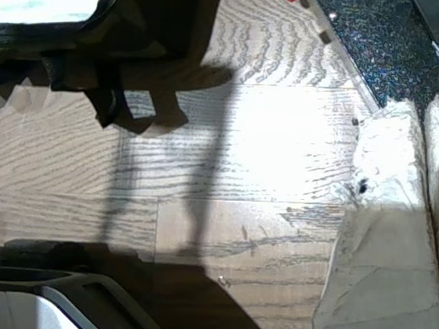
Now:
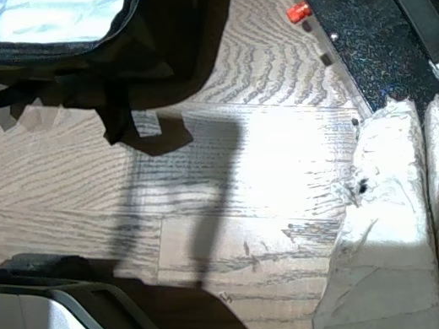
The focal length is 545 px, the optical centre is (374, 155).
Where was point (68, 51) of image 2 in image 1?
[54, 32]
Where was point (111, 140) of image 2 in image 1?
[103, 122]
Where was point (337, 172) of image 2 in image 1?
[337, 154]
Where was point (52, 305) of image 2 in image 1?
[41, 302]
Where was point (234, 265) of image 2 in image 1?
[232, 249]
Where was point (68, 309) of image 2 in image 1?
[58, 306]
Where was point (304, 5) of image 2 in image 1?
out of view
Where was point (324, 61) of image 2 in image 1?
[323, 39]
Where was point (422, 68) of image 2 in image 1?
[425, 50]
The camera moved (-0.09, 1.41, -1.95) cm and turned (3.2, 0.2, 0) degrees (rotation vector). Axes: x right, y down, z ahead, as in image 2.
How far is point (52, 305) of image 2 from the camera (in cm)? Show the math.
In image 1: (41, 302)
Lens distortion: small
Corrected for the turn = (41, 302) rotated by (-3.2, -0.2, 0) degrees = (33, 336)
Shift in y = 336 - 305 = 31 px
Pixels from centre = 336 - 155 = 181 px
Depth = (focal length * move down - pixels from centre * move ahead) / shift = (545 * 1.41 - 181 * (-1.95)) / 31 = (768.45 - (-352.95)) / 31 = 1121.4 / 31 = 36.2 cm
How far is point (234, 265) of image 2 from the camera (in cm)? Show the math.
In image 1: (232, 249)
Lens distortion: small
Corrected for the turn = (232, 249) rotated by (-3.2, -0.2, 0) degrees = (228, 281)
Shift in y = 281 - 265 = 16 px
Pixels from centre = 281 - 155 = 126 px
Depth = (focal length * move down - pixels from centre * move ahead) / shift = (545 * 1.41 - 126 * (-1.95)) / 16 = (768.45 - (-245.7)) / 16 = 1014.15 / 16 = 63.4 cm
